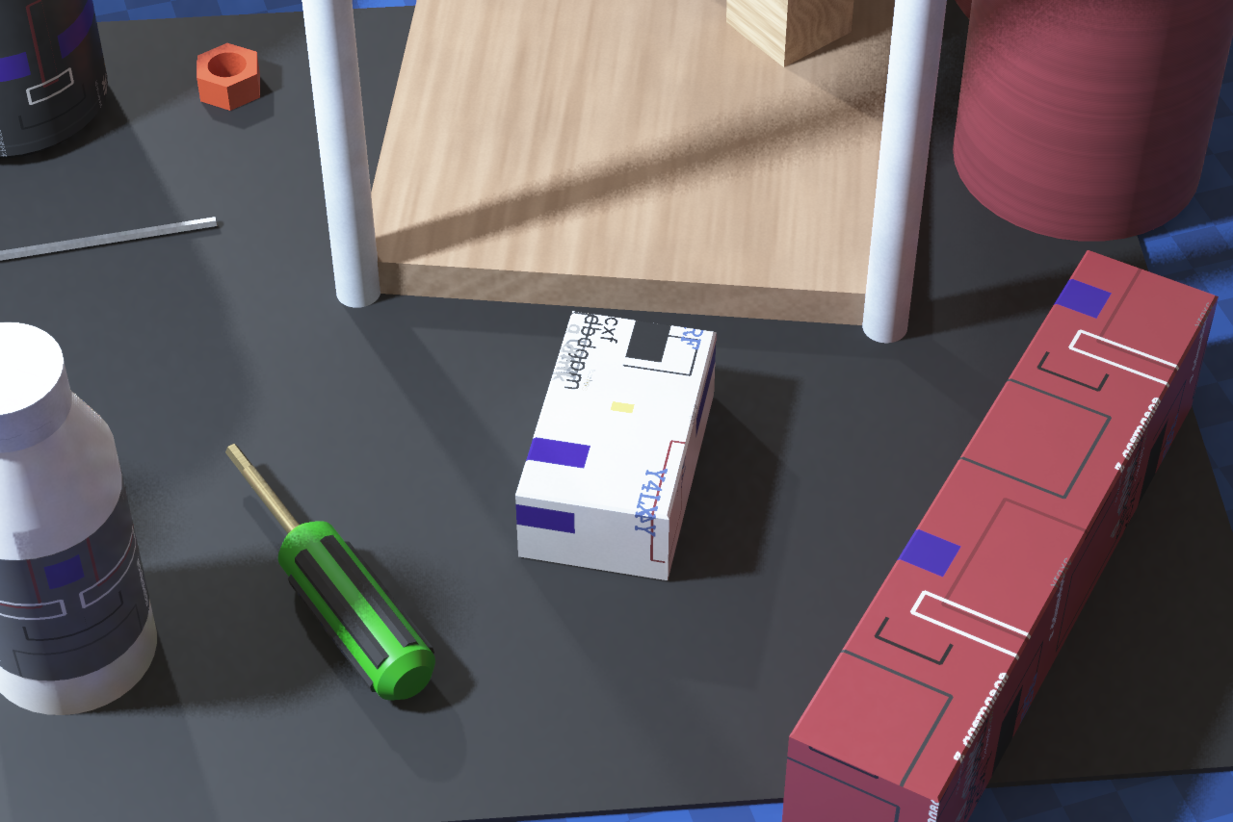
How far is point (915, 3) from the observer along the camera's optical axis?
25.59 inches

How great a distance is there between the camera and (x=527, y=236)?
754 mm

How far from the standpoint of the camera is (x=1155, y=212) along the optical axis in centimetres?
76.9

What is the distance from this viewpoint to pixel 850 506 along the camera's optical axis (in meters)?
0.700

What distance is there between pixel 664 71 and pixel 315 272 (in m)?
0.133

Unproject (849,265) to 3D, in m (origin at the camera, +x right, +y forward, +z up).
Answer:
(0.069, 0.746, 0.043)

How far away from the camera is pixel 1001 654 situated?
1.992 feet

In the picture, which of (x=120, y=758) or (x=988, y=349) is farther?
(x=988, y=349)

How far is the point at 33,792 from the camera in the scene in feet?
2.086

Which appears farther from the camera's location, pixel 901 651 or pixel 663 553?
pixel 663 553

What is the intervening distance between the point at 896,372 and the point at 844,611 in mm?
90

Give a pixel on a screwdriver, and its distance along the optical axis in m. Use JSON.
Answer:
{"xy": [348, 599], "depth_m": 0.655}

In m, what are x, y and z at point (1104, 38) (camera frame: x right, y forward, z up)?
(0.138, 0.714, 0.106)

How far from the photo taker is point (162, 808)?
0.633m

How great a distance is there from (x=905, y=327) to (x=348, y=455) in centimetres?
16.8

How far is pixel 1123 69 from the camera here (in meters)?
0.722

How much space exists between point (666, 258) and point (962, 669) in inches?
7.55

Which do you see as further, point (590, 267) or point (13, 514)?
point (590, 267)
